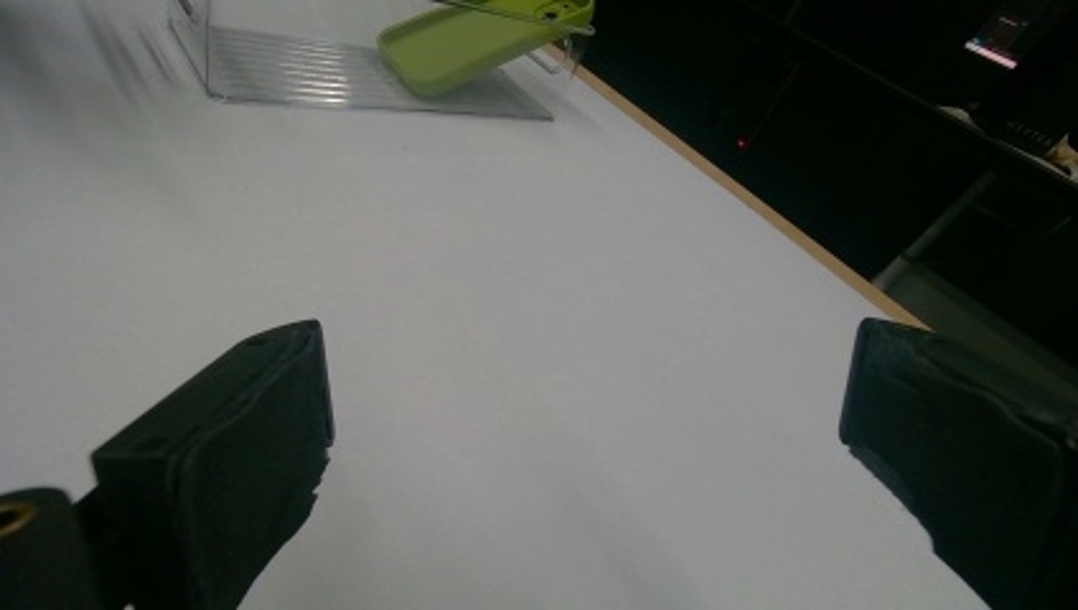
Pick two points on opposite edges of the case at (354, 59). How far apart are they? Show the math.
True size ≈ 25.6 cm
Edge pixels: (191, 59), (578, 59)
Apparent size = 578 - 191 = 387 px
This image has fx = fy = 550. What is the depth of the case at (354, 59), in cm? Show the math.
Distance = focal length · true size / apparent size = 550 · 25.6 / 387 = 36.4 cm
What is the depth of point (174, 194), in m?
0.225
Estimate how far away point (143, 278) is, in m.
0.189
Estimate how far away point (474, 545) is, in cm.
16.4
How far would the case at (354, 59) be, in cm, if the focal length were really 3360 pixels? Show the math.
Distance = focal length · true size / apparent size = 3360 · 25.6 / 387 = 222.3 cm
